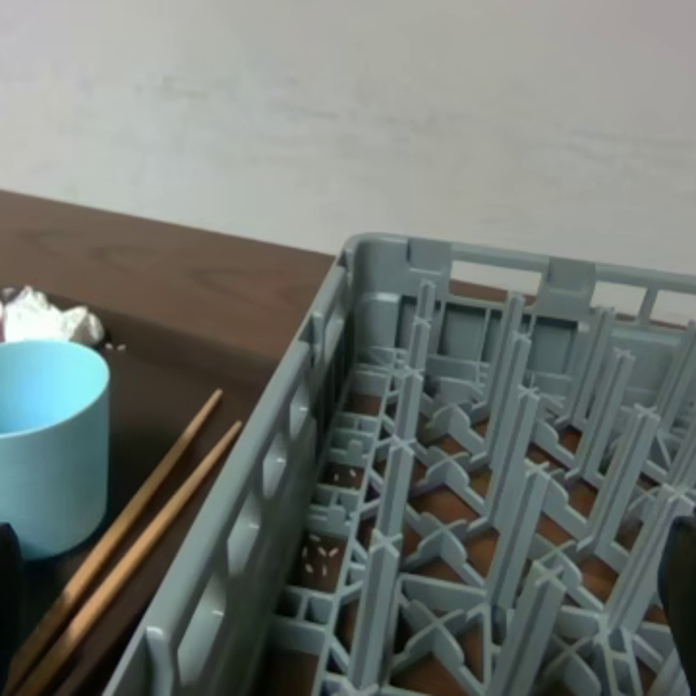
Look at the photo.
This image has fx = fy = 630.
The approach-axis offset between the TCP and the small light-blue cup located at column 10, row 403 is 19.3 cm.
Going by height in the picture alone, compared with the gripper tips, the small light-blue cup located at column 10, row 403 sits higher.
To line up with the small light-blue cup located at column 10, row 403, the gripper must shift left.
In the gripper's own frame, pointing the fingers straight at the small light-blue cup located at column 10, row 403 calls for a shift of 16.3 cm to the left and 8.1 cm down.
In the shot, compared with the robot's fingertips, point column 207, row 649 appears lower.
